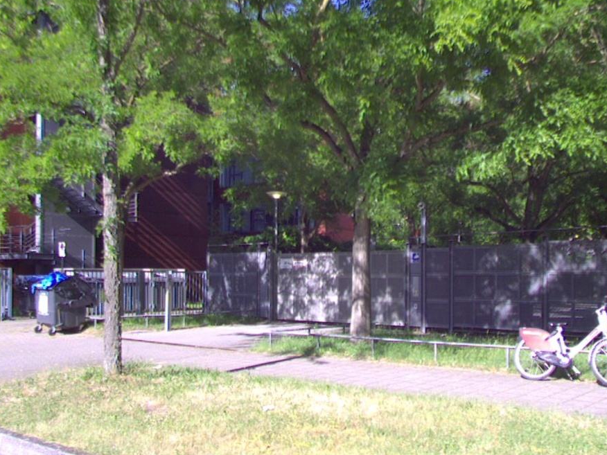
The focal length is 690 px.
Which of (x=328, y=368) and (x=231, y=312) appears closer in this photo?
(x=328, y=368)

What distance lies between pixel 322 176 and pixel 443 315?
671 cm

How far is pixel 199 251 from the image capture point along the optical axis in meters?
36.0

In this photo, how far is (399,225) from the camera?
134 feet

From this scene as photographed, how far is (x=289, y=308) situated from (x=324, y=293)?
1.53m

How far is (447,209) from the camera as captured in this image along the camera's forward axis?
26631mm

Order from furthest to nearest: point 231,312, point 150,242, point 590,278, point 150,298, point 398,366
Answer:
point 150,242, point 150,298, point 231,312, point 590,278, point 398,366

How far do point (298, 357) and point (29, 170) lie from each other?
7883 mm

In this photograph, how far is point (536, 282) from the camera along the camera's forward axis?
1601 centimetres

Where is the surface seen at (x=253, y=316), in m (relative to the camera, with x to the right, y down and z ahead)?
(-1.60, 2.81, 22.17)

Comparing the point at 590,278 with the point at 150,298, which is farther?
the point at 150,298

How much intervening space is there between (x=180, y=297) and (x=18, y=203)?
737cm

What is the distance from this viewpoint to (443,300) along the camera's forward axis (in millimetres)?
17696

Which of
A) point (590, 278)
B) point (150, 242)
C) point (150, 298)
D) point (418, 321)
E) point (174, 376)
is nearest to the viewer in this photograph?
point (174, 376)

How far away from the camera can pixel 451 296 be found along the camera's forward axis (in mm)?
17567

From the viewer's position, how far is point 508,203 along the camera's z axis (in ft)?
61.7

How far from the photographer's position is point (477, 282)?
17.1m

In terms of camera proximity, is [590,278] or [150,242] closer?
[590,278]

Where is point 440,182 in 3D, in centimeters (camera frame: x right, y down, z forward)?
(334, -106, 1688)

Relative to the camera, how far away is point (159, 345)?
50.3ft

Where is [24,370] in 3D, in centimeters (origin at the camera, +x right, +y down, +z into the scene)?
(-470, 235, 1173)

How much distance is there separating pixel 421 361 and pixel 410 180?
289cm

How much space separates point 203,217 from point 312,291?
16.3 meters
